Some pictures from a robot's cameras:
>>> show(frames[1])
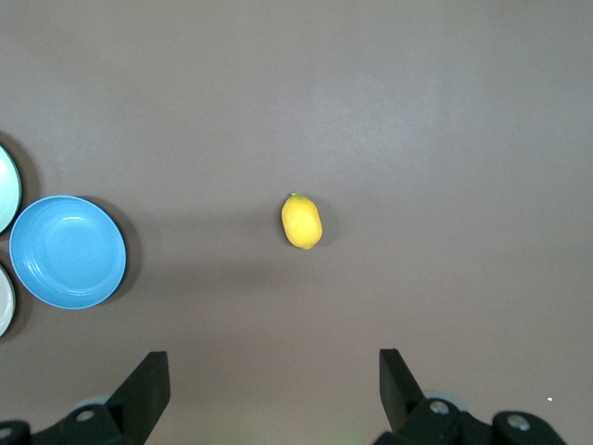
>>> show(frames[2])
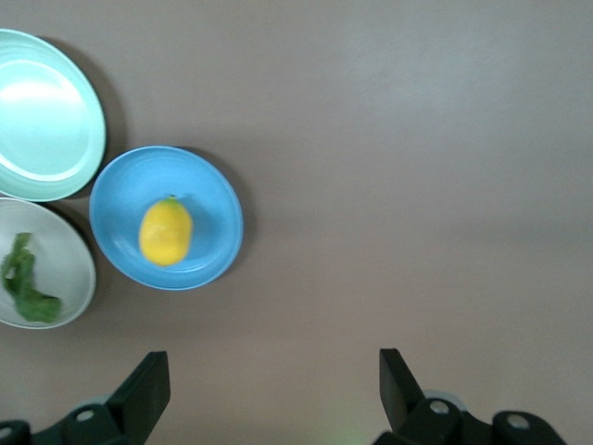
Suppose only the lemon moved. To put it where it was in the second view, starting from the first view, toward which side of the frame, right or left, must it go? Left
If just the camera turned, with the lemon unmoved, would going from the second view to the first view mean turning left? Yes
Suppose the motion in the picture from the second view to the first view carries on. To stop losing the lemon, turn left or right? Right
